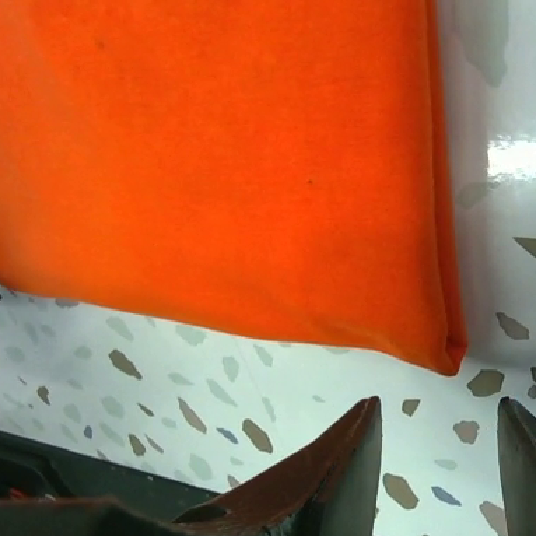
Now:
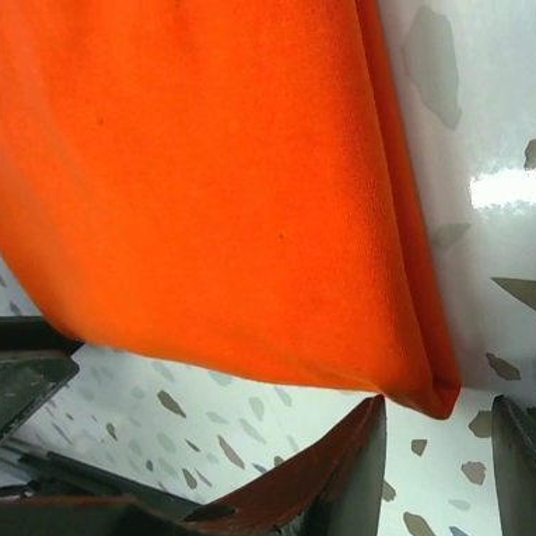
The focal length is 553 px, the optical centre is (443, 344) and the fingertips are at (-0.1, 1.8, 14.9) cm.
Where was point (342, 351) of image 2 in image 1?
[360, 306]
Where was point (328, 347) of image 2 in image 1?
[345, 301]
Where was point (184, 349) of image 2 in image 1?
[168, 301]
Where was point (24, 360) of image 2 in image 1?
out of view
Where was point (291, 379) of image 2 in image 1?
[291, 335]
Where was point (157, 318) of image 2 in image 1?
[141, 265]
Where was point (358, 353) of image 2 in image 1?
[378, 308]
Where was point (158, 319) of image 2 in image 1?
[143, 267]
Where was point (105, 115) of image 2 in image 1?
[107, 38]
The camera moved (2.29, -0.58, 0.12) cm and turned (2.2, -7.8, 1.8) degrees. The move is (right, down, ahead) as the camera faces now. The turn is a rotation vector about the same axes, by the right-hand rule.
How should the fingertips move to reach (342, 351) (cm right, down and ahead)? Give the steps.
In image 1: (360, 306)
Lens distortion: small
Corrected for the turn = (360, 306) rotated by (-2.2, 7.8, -1.8) degrees = (435, 329)
Disparity in x = 435 - 342 = 93 px
Pixels from centre = 435 - 443 = -8 px
Depth = (focal length · move right - pixels from centre · move ahead) / disparity = (553 · 2.29 - (-8) · 0.12) / 93 = (1266.37 - (-0.96)) / 93 = 1267.33 / 93 = 13.6 cm
Right of the camera = (x - centre x) · depth / focal length = (342 - 443) · 13.6 / 553 = -2.5 cm
Down from the camera = (y - centre y) · depth / focal length = (351 - 344) · 13.6 / 553 = 0.2 cm
Offset = (right, down, depth) - fingertips = (-2.5, 0.2, 13.6) - (-0.1, 1.8, 14.9) = (-2.4, -1.6, -1.3) cm
Between the fingers? no
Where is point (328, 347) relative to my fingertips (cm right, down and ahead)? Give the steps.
In image 1: (345, 301)
Lens distortion: small
Corrected for the turn = (345, 301) rotated by (-2.2, 7.8, -1.8) degrees = (420, 325)
Disparity in x = 420 - 328 = 92 px
Pixels from centre = 420 - 443 = -23 px
Depth = (focal length · move right - pixels from centre · move ahead) / disparity = (553 · 2.29 - (-23) · 0.12) / 92 = (1266.37 - (-2.76)) / 92 = 1269.13 / 92 = 13.8 cm
Right of the camera = (x - centre x) · depth / focal length = (328 - 443) · 13.8 / 553 = -2.9 cm
Down from the camera = (y - centre y) · depth / focal length = (347 - 344) · 13.8 / 553 = 0.1 cm
Offset = (right, down, depth) - fingertips = (-2.9, 0.1, 13.8) - (-0.1, 1.8, 14.9) = (-2.8, -1.7, -1.1) cm
Between the fingers? no
